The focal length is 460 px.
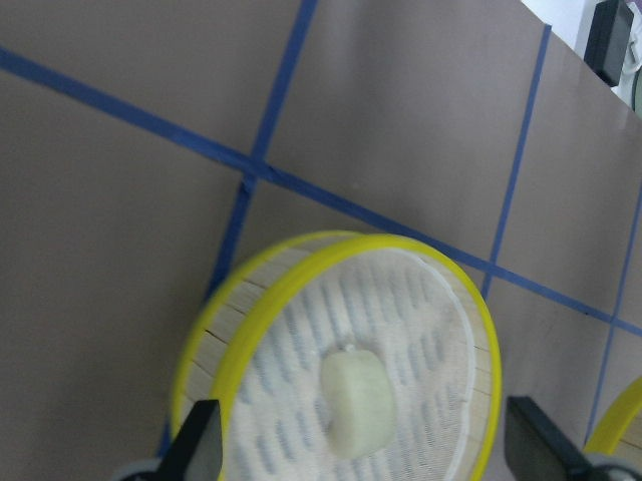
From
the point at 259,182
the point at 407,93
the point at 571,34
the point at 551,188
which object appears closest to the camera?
the point at 259,182

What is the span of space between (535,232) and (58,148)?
0.404 meters

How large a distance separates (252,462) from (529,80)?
0.396 meters

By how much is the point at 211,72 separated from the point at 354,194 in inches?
4.98

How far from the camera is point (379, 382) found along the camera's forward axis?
311 mm

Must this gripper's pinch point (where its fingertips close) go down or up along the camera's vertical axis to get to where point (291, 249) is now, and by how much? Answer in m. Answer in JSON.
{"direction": "up", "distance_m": 0.053}

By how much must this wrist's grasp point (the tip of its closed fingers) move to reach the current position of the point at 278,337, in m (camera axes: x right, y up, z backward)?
(-0.040, -0.001, -0.121)

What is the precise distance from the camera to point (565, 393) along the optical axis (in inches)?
19.57

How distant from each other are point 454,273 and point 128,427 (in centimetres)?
22.3

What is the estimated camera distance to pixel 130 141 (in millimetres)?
255

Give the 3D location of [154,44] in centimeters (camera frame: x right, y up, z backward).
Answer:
(-9.5, 10.9, -25.8)

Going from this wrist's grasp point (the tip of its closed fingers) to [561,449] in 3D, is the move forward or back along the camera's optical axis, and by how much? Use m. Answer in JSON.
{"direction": "back", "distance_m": 0.047}

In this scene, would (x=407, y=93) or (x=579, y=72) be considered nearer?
(x=407, y=93)

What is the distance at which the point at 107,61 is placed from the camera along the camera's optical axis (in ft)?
0.808

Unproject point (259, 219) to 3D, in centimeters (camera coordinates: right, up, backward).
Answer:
(-4.2, 1.3, -29.8)

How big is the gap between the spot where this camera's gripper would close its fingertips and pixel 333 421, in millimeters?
157

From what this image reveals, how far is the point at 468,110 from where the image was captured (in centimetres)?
39.2

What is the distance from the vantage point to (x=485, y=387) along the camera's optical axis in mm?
343

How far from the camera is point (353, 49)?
0.327m

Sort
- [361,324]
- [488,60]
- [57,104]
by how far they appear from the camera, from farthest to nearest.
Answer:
[488,60], [361,324], [57,104]

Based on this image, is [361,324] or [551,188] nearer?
[361,324]

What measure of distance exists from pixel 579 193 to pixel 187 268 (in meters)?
0.412

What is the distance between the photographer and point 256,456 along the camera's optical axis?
0.282 meters

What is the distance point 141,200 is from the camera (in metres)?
0.260

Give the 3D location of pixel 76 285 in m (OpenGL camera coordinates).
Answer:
(-0.132, -0.024, -0.246)

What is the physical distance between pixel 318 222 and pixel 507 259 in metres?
0.207

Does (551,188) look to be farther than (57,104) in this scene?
Yes
